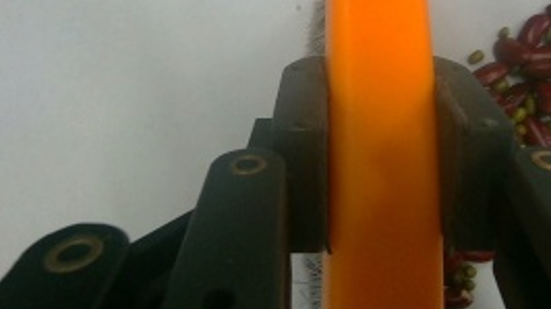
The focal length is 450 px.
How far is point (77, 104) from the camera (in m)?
0.175
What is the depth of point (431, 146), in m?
0.086
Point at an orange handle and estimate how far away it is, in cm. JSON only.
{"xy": [384, 281], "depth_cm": 8.2}
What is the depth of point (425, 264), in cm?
8.3
